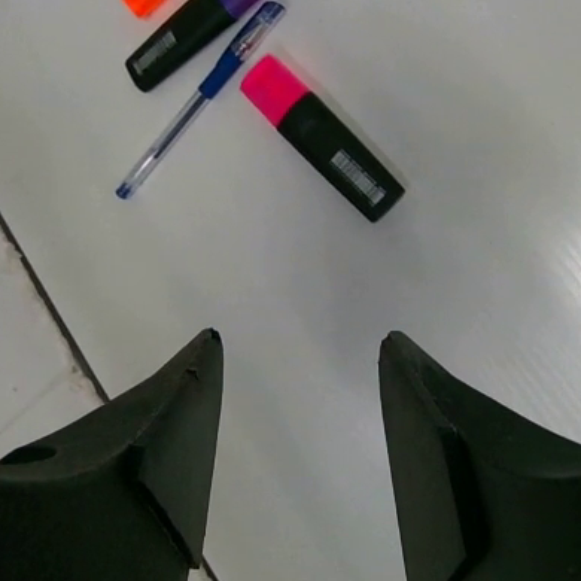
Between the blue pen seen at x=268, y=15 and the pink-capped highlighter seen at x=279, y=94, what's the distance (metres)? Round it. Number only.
0.05

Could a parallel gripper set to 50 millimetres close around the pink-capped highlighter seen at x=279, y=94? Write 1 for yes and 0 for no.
1

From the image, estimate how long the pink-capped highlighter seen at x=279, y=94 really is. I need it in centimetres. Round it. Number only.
10

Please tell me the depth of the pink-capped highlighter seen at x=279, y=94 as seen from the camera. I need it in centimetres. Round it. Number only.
31

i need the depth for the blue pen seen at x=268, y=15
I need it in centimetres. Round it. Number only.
32

